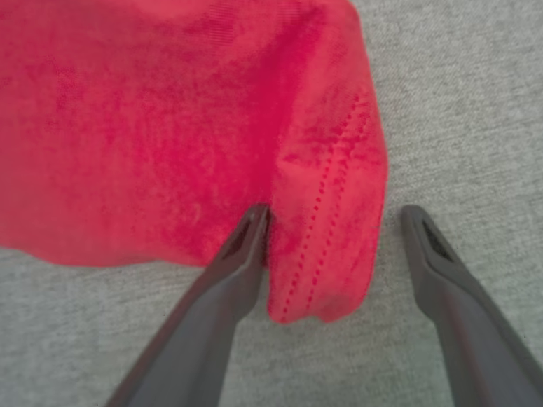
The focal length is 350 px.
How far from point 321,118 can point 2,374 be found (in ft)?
0.373

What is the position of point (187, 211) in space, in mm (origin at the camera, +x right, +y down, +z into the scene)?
(-23, 2, 100)

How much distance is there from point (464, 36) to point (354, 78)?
0.044 metres

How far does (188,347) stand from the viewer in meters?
0.067

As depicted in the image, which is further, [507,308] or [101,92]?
[101,92]

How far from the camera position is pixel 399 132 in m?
0.096

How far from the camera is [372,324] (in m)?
0.089

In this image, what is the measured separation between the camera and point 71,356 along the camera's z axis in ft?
0.340

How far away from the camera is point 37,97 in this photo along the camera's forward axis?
110 millimetres

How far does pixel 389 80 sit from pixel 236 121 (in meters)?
0.047

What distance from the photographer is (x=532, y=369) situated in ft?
0.185

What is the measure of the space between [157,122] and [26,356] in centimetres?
7.5

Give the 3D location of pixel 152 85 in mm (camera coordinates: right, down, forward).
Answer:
(-35, -35, 106)

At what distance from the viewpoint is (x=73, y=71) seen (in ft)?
0.358

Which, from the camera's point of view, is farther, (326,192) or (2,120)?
(2,120)

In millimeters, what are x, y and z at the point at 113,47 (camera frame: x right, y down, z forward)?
(-47, -46, 107)

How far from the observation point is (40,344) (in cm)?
10.6

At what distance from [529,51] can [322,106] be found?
6.9 centimetres

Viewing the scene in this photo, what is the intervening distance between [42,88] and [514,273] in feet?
0.475

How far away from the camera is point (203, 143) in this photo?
4.03 inches
